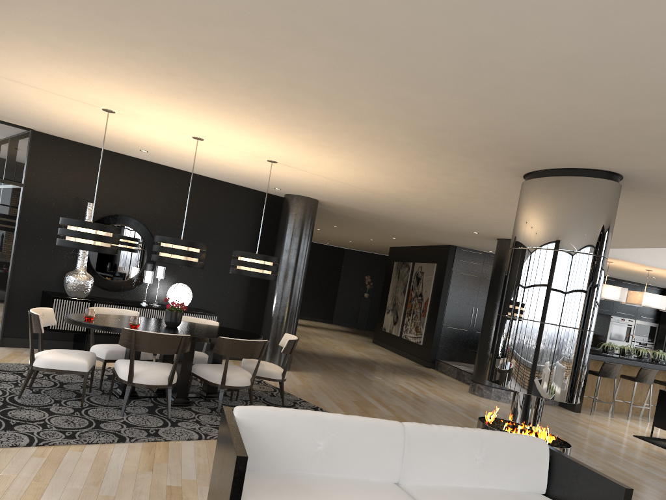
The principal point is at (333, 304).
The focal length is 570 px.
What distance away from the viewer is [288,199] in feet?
29.2

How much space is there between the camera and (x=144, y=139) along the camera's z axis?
6.50 meters

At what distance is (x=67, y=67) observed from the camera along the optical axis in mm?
4207

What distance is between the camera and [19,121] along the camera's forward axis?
671 centimetres

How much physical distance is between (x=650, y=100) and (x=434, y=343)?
9777 millimetres

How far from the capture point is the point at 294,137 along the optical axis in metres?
5.17

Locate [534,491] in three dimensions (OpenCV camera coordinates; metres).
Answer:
(1.21, 1.11, 3.44)

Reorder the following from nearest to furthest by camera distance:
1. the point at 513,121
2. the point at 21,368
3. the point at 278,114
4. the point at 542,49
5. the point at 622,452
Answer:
the point at 542,49, the point at 513,121, the point at 278,114, the point at 21,368, the point at 622,452

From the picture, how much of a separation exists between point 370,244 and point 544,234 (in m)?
11.9

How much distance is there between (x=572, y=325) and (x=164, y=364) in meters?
3.72

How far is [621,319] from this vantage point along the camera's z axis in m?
13.8

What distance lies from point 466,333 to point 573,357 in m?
8.26

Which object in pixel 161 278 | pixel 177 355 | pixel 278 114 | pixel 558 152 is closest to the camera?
pixel 558 152

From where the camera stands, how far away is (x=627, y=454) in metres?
7.31

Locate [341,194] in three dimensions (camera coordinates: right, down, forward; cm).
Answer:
(12, -155, 807)

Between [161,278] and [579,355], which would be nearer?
[579,355]

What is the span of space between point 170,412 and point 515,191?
4011 millimetres

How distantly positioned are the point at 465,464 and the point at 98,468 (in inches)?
96.1

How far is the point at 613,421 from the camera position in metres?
9.69

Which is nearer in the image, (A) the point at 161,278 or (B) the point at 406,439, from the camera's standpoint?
(B) the point at 406,439

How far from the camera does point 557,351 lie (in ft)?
14.9

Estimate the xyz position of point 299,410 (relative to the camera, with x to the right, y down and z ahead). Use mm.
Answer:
(-183, 576, 3141)

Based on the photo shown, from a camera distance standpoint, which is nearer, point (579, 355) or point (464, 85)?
point (464, 85)
